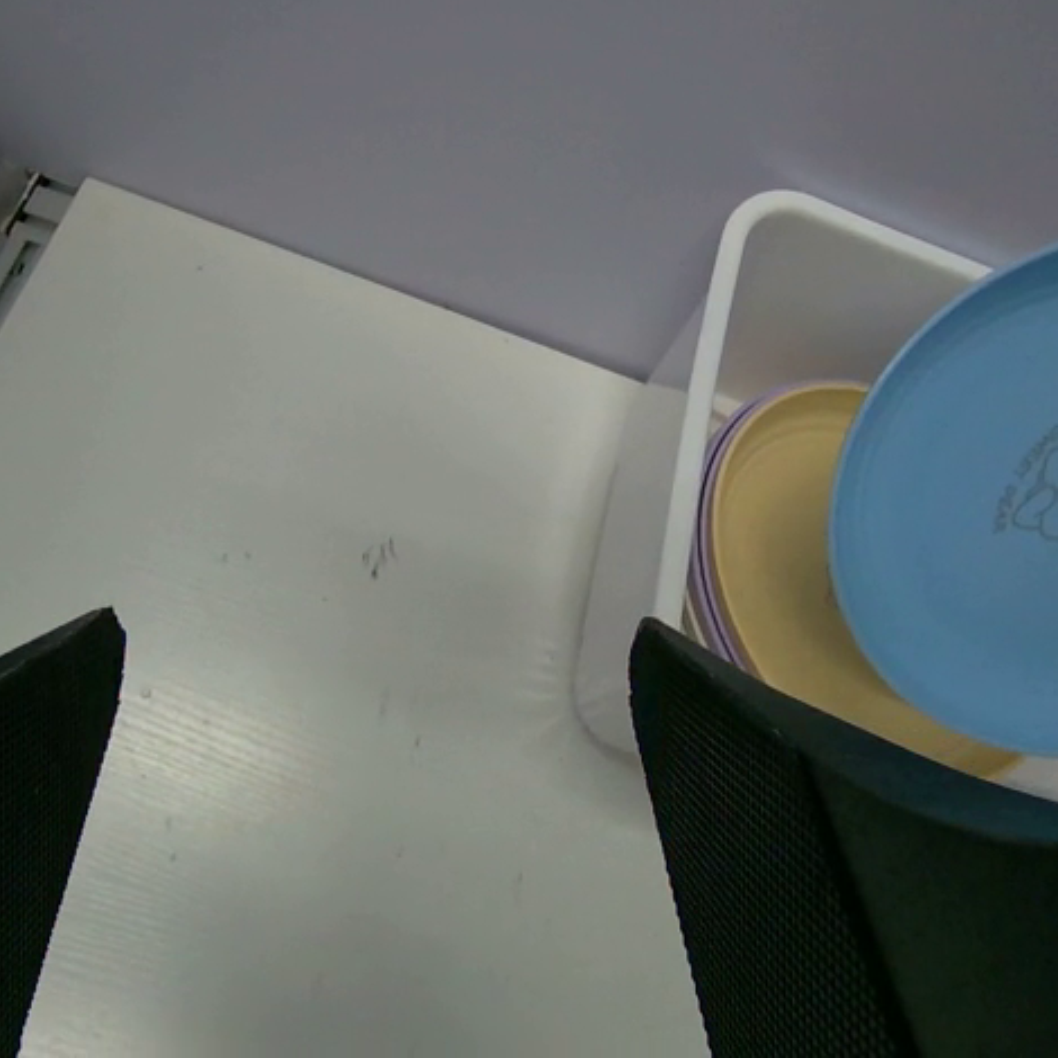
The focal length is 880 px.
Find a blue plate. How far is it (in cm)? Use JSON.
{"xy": [982, 482], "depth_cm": 33.0}
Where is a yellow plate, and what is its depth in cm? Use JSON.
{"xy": [777, 473], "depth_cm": 43.7}
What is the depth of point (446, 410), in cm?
53.6
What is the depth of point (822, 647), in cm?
41.1
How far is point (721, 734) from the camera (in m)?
0.103
